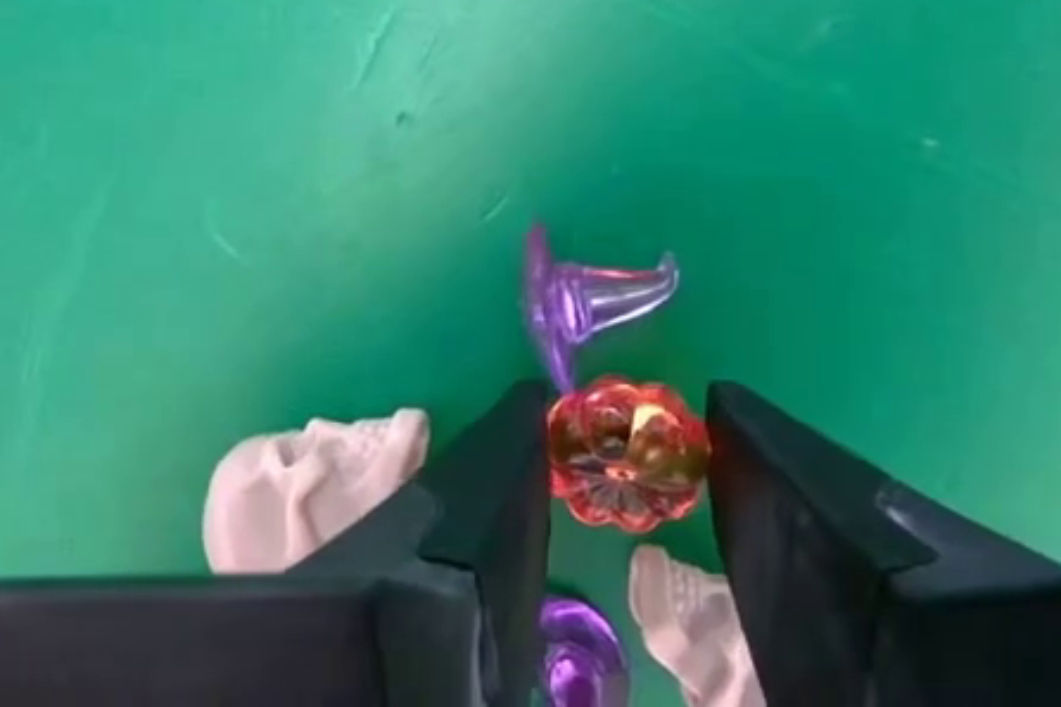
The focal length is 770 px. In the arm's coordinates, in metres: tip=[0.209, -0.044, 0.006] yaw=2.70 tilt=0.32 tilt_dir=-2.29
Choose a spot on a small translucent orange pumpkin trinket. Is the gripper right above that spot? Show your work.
Small translucent orange pumpkin trinket: pixel (625, 454)
Where the gripper would land: (629, 420)
Gap right in the image ≈ -0.002 m
Gap up in the image ≈ -0.002 m
Image right, in the arm's axes = (cos(yaw), sin(yaw)) = (cos(2.70), sin(2.70)) = (-0.904, 0.427)
Image up, in the arm's axes = (-sin(yaw), cos(yaw)) = (-0.427, -0.904)
Move = gap right · image right + gap up · image up = -0.002 · (-0.904, 0.427) + (-0.002) · (-0.427, -0.904) = (0.003, 0.001) m
Goal = tip + move = (0.209, -0.044) + (0.003, 0.001) = (0.212, -0.043) m
Length of the move = √(0.003² + 0.001²) = 0.003 m
Lined up (within 0.02 m)? 0.003 < 0.02, so yes
